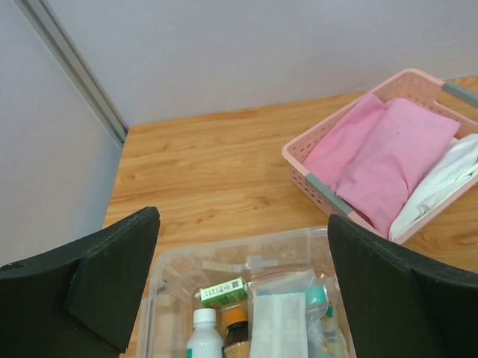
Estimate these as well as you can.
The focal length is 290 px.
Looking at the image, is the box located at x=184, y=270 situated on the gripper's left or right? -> left
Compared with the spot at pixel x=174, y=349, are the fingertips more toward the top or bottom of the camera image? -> top
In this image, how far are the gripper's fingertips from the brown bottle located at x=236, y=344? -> 247 millimetres
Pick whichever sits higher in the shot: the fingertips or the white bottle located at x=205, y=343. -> the fingertips
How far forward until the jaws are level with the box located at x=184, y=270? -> 64 millimetres
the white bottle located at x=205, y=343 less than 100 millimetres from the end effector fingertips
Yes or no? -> no
